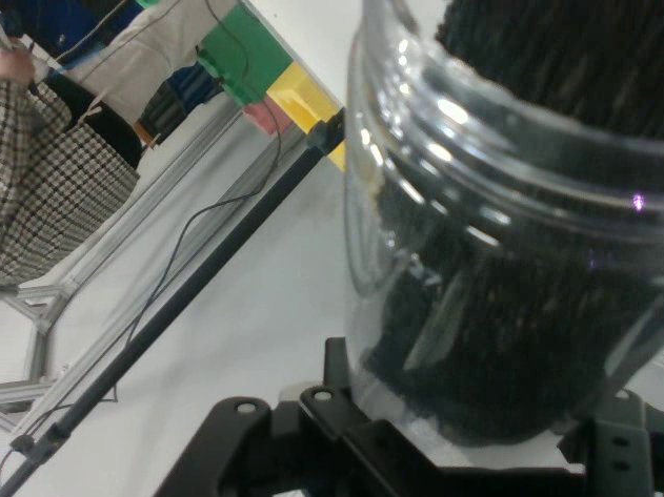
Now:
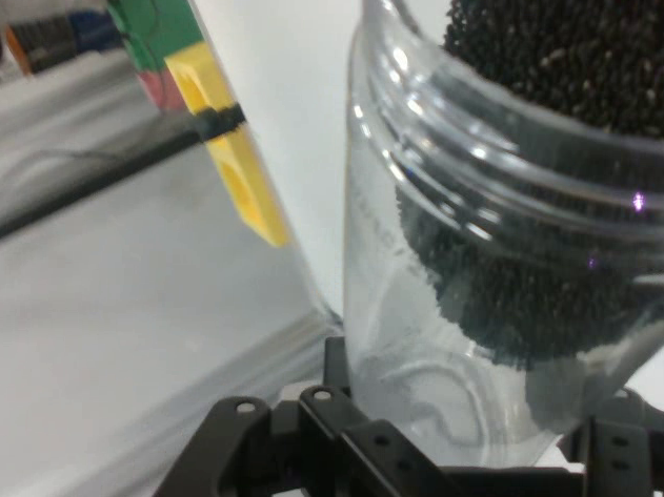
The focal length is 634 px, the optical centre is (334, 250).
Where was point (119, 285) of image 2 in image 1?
[291, 304]
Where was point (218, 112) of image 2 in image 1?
[328, 123]
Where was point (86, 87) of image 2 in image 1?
[204, 138]
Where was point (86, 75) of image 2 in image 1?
[200, 127]
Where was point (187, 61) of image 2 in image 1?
[286, 86]
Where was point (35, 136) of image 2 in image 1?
[177, 196]
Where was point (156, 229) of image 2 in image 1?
[305, 244]
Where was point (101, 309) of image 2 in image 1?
[283, 330]
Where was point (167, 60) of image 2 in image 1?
[268, 90]
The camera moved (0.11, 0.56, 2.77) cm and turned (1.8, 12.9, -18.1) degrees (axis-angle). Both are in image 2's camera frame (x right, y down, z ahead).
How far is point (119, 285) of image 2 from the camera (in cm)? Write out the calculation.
In image 1: (291, 304)
Lens distortion: small
Without the rotation = (291, 304) rotated by (-1.8, -12.9, 18.1) degrees = (126, 287)
Parallax in x = 126 - 119 = 7 px, too small to triangulate
Depth by eye ~ 126.6 cm
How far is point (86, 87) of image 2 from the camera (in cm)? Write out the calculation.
In image 1: (204, 138)
Lens distortion: small
Without the rotation = (204, 138) rotated by (-1.8, -12.9, 18.1) degrees = (91, 91)
Parallax in x = 91 - 86 = 5 px, too small to triangulate
Depth by eye ~ 246.8 cm
